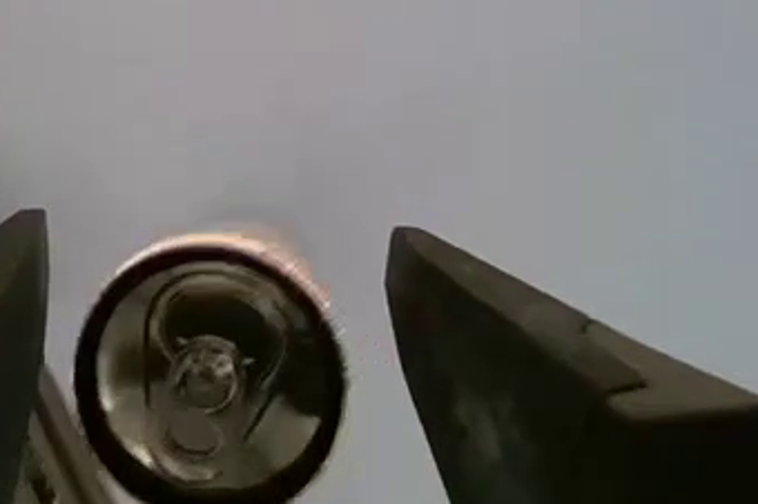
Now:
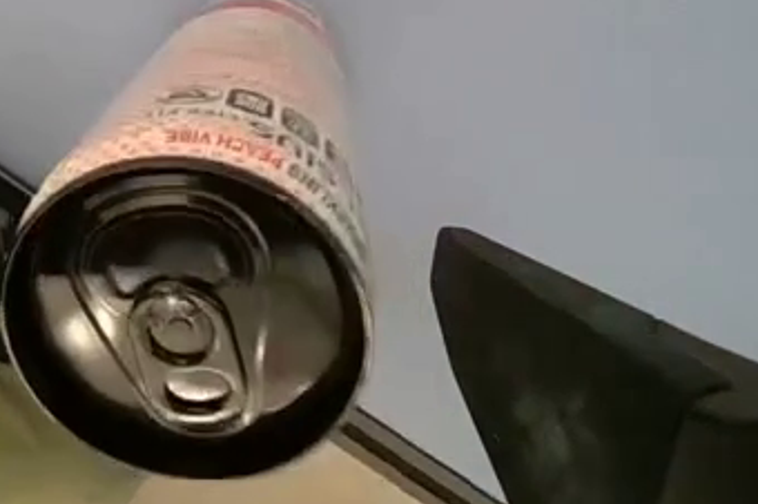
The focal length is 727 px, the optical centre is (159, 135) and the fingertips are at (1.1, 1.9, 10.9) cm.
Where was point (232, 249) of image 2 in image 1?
[266, 340]
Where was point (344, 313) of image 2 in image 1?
[327, 411]
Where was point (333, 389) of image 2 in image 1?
[299, 468]
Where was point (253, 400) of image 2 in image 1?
[237, 459]
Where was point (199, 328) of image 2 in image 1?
[219, 388]
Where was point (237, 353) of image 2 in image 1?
[241, 416]
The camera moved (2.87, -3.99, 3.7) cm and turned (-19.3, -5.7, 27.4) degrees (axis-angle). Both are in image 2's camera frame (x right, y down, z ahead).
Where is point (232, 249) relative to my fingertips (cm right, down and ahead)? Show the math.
Match in image 1: (266, 340)
Lens distortion: small
Corrected for the turn = (266, 340) rotated by (19.3, 5.7, -27.4) degrees = (361, 12)
Disparity in y = 12 - 249 = -237 px
Pixels from centre = 12 - 135 = -123 px
Depth = (focal length * move down - pixels from centre * move ahead) / disparity = (727 * (-3.99) - (-123) * 3.7) / (-237) = (-2900.73 - (-455.1)) / (-237) = -2445.63 / (-237) = 10.3 cm
Right of the camera = (x - centre x) * depth / focal length = (232 - 159) * 10.3 / 727 = 1.0 cm
Down from the camera = (y - centre y) * depth / focal length = (249 - 135) * 10.3 / 727 = 1.6 cm
From the fingertips = (right, down, depth) - fingertips = (1.0, 1.6, 10.3) - (1.1, 1.9, 10.9) = (-0.1, -0.3, -0.6) cm
Would the fingertips close on that exact spot? yes
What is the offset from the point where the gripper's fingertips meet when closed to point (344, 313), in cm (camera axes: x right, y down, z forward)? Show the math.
Match in image 1: (327, 411)
Lens distortion: small
Corrected for the turn = (327, 411) rotated by (19.3, 5.7, -27.4) degrees = (444, 46)
Disparity in y = 46 - 313 = -267 px
Pixels from centre = 46 - 135 = -89 px
Depth = (focal length * move down - pixels from centre * move ahead) / disparity = (727 * (-3.99) - (-89) * 3.7) / (-267) = (-2900.73 - (-329.3)) / (-267) = -2571.43 / (-267) = 9.6 cm
Right of the camera = (x - centre x) * depth / focal length = (344 - 159) * 9.6 / 727 = 2.4 cm
Down from the camera = (y - centre y) * depth / focal length = (313 - 135) * 9.6 / 727 = 2.4 cm
From the fingertips = (right, down, depth) - fingertips = (2.4, 2.4, 9.6) - (1.1, 1.9, 10.9) = (1.3, 0.5, -1.3) cm
Would the fingertips close on that exact spot? yes
